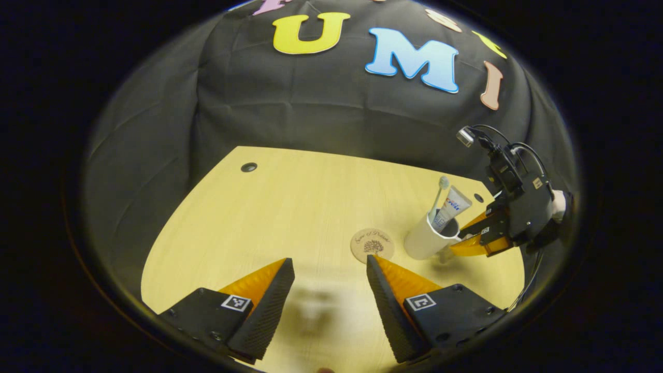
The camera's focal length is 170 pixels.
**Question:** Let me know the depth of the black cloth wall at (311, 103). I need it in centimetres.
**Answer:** Roughly 61.7 centimetres from the viewpoint.

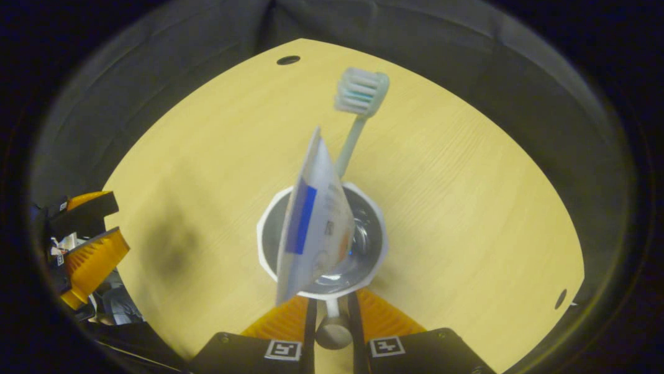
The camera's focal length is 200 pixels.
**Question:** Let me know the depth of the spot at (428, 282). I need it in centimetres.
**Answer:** Roughly 17.7 centimetres from the viewpoint.

